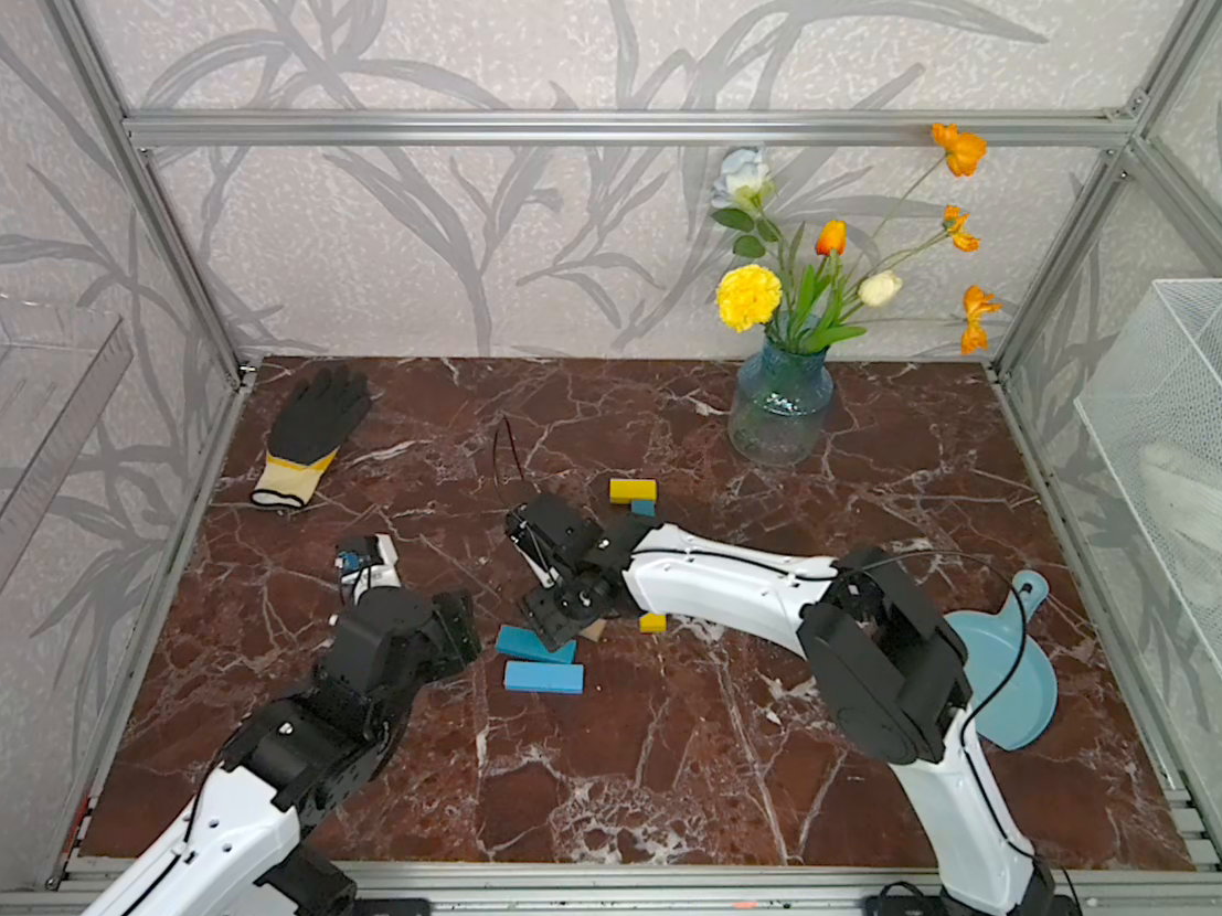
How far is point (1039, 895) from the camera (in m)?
0.654
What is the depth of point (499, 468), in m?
1.116
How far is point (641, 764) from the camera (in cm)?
86.1
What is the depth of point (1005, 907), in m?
0.626
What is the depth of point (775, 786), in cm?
84.8
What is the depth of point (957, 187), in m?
1.060
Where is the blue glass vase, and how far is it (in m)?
(782, 391), 1.029 m
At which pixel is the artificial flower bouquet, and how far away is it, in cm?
(824, 286), 98.7 cm
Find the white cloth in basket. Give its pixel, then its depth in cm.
(1204, 508), 77.3 cm
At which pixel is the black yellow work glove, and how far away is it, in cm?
(311, 421), 115.6 cm
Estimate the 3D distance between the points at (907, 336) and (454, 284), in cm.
69.1
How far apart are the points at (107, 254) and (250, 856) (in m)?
0.758
